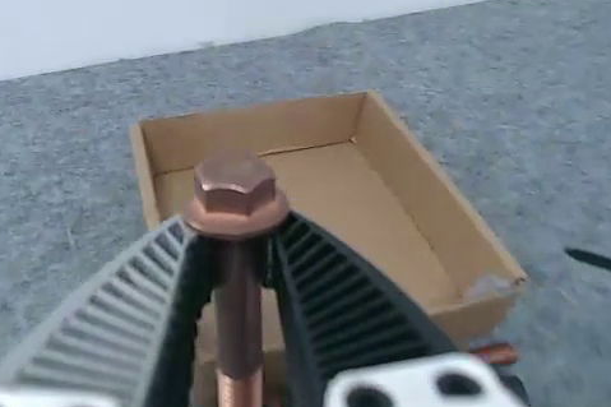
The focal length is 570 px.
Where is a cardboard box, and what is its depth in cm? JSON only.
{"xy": [352, 169], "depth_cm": 36.2}
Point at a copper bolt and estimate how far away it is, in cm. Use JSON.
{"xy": [239, 204], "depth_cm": 10.6}
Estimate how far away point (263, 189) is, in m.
0.108
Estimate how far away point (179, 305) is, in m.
0.090
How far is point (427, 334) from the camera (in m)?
0.080
